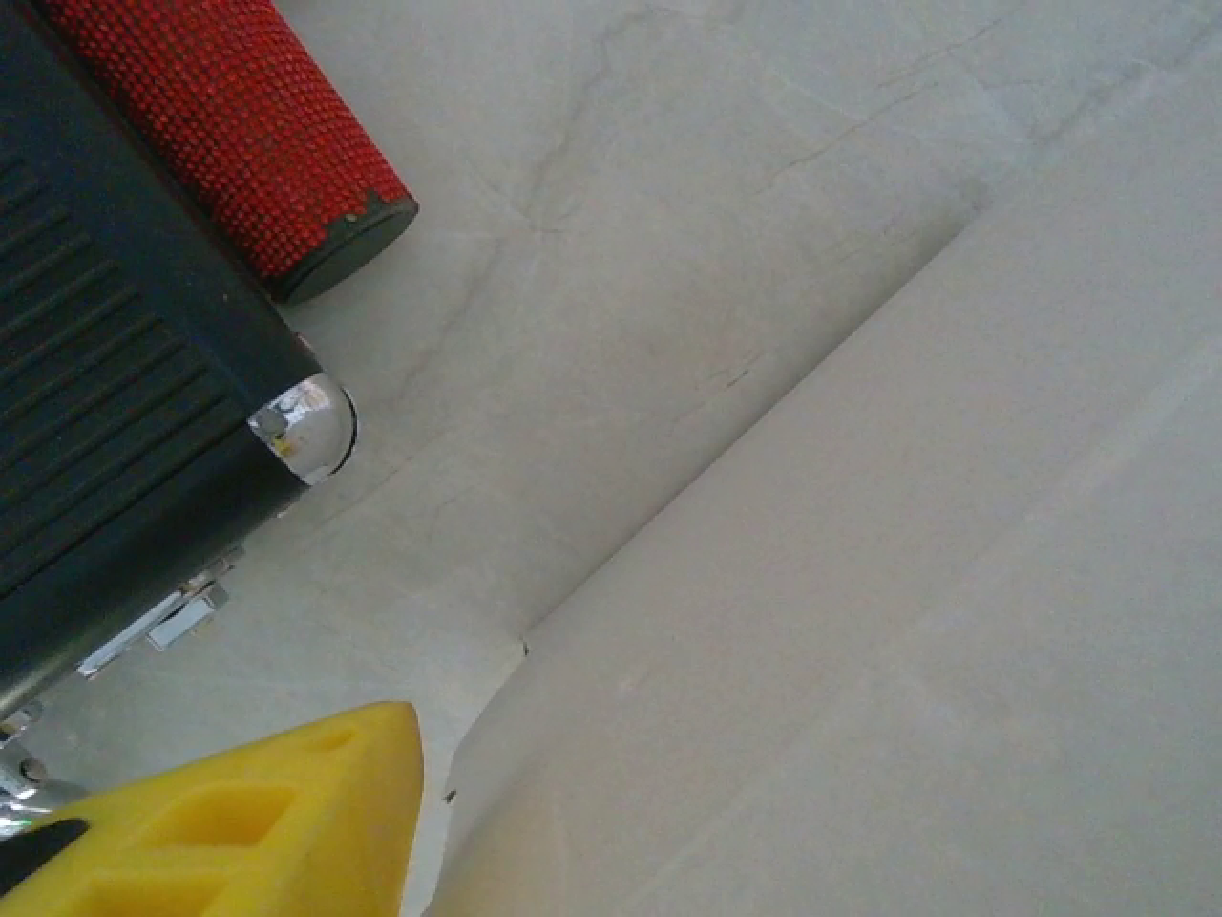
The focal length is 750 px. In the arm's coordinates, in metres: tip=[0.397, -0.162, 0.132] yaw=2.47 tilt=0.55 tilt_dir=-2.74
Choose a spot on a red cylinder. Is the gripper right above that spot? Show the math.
Red cylinder: at (214, 77)
Going straight down, the gripper lands at: (485, 604)
Gap right in the picture ≈ -0.058 m
Gap up in the picture ≈ 0.110 m
Picture right, in the arm's axes = (cos(yaw), sin(yaw)) = (cos(2.47), sin(2.47)) = (-0.783, 0.622)
Picture up, in the arm's axes = (-sin(yaw), cos(yaw)) = (-0.622, -0.783)
Move = gap right · picture right + gap up · picture up = -0.058 · (-0.783, 0.622) + 0.110 · (-0.622, -0.783) = (-0.023, -0.122) m
New position = tip + move = (0.397, -0.162) + (-0.023, -0.122) = (0.374, -0.284) m
Length of the move = √((-0.023)² + (-0.122)²) = 0.124 m
Lined up (within 0.02 m)? 0.124 ≥ 0.02, so no
